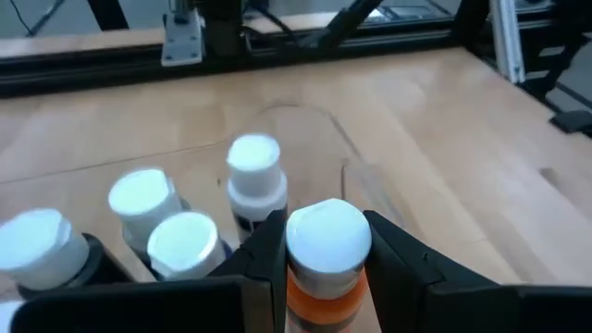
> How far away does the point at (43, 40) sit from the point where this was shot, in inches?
18 inches.
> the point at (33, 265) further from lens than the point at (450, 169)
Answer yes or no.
No.
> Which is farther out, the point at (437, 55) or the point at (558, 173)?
The point at (437, 55).
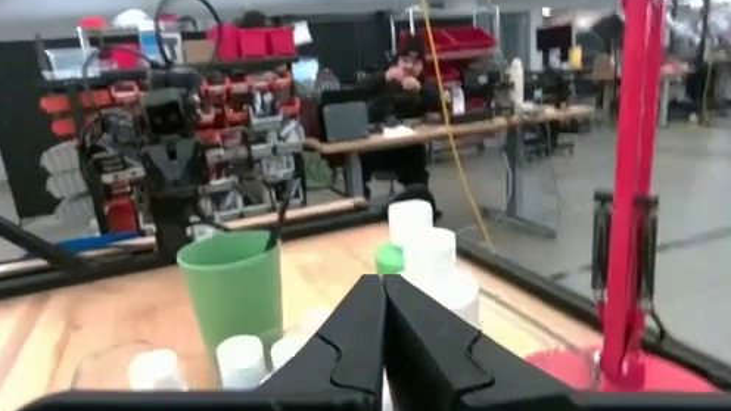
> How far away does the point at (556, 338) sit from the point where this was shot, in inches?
18 inches.
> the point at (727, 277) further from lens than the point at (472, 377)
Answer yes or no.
Yes.
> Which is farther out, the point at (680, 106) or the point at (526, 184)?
The point at (680, 106).
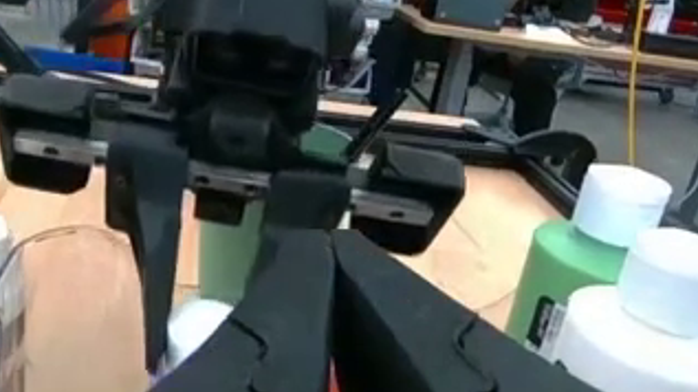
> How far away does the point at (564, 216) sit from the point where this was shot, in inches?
27 inches.
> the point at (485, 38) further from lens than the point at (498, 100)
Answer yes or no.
No.
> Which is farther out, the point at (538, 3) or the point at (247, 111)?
The point at (538, 3).
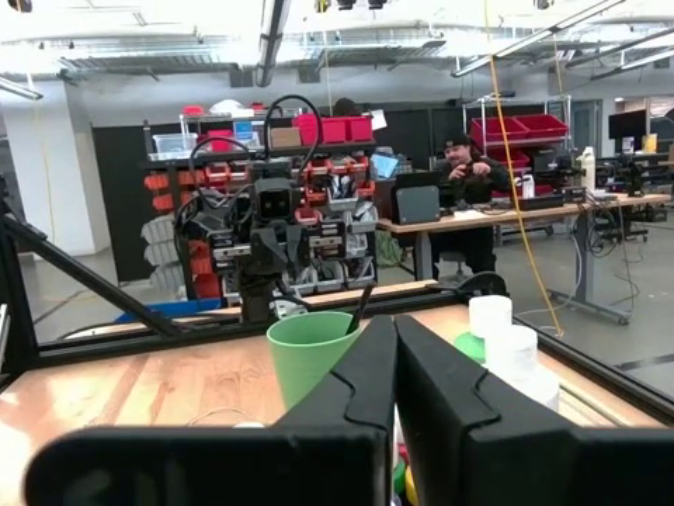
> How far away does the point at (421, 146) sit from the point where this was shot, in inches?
172 inches.
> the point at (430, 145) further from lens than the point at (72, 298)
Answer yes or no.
Yes.
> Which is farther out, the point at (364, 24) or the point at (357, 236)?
The point at (364, 24).
